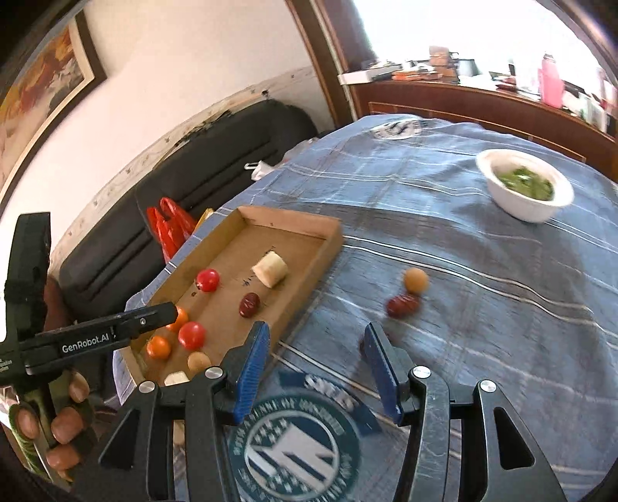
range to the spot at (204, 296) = 308 mm
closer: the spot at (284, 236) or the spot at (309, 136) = The spot at (284, 236)
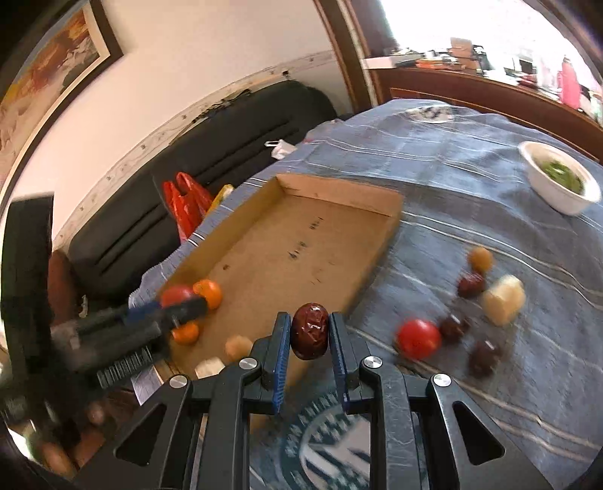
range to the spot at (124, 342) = 77 mm
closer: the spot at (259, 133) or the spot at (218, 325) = The spot at (218, 325)
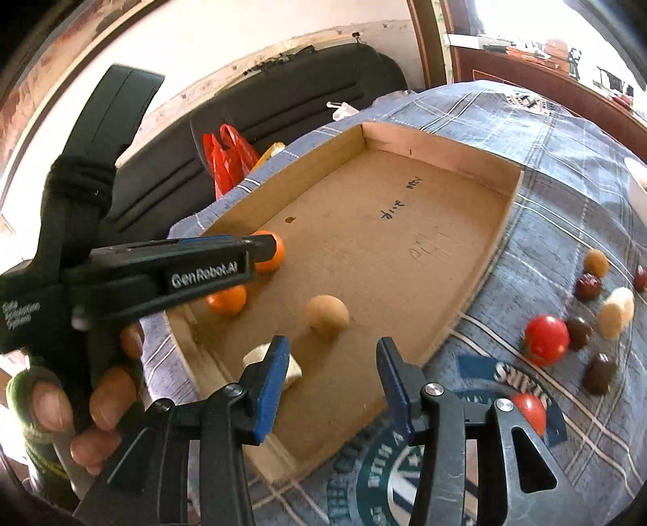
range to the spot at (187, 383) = 167 mm
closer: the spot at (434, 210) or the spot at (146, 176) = The spot at (434, 210)
